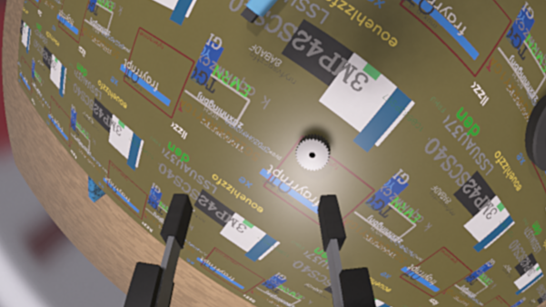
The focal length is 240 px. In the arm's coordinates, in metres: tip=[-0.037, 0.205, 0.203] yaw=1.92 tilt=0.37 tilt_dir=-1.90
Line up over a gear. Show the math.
Gear: pixel (315, 146)
Going straight down, the gripper lands at: (294, 135)
Gap right in the image ~ 0.025 m
Gap up in the image ~ -0.003 m
Image right, in the arm's axes = (cos(yaw), sin(yaw)) = (cos(1.92), sin(1.92)) = (-0.342, 0.940)
Image up, in the arm's axes = (-sin(yaw), cos(yaw)) = (-0.940, -0.342)
Move = gap right * image right + gap up * image up = 0.025 * (-0.342, 0.940) + (-0.003) * (-0.940, -0.342) = (-0.006, 0.025) m
Goal = tip + move = (-0.037, 0.205) + (-0.006, 0.025) = (-0.043, 0.230) m
Distance to move = sqrt((-0.006)**2 + 0.025**2) = 0.026 m
Lined up already (within 0.02 m)? 0.026 >= 0.02, so no
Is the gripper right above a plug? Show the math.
Plug: pixel (260, 4)
Going straight down, the gripper lands at: (294, 135)
Gap right in the image ~ -0.031 m
Gap up in the image ~ 0.129 m
Image right, in the arm's axes = (cos(yaw), sin(yaw)) = (cos(1.92), sin(1.92)) = (-0.342, 0.940)
Image up, in the arm's axes = (-sin(yaw), cos(yaw)) = (-0.940, -0.342)
Move = gap right * image right + gap up * image up = -0.031 * (-0.342, 0.940) + 0.129 * (-0.940, -0.342) = (-0.111, -0.073) m
Goal = tip + move = (-0.037, 0.205) + (-0.111, -0.073) = (-0.148, 0.132) m
Distance to move = sqrt((-0.111)**2 + (-0.073)**2) = 0.133 m
Lined up (within 0.02 m)? 0.133 >= 0.02, so no
